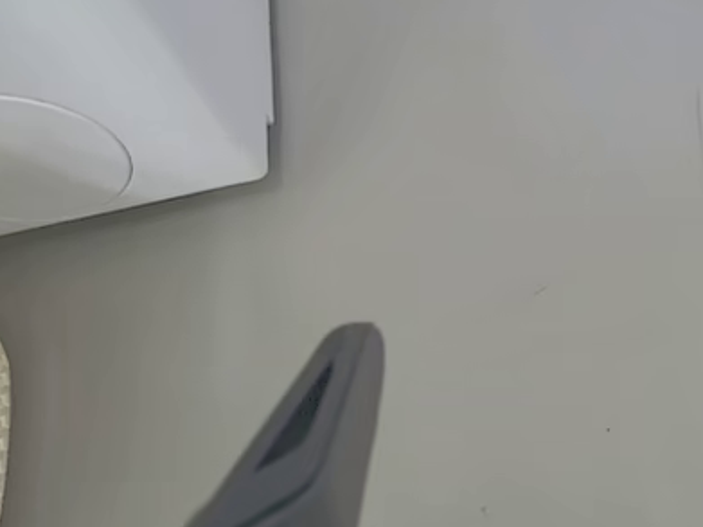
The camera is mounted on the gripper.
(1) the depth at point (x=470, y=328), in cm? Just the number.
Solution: 42.9
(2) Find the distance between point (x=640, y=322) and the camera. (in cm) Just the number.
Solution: 40.1
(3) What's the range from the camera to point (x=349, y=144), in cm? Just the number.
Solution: 50.4
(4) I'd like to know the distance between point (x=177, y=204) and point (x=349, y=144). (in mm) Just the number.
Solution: 103
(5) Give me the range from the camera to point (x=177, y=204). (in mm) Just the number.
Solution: 523
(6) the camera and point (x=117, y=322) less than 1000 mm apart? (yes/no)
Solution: yes
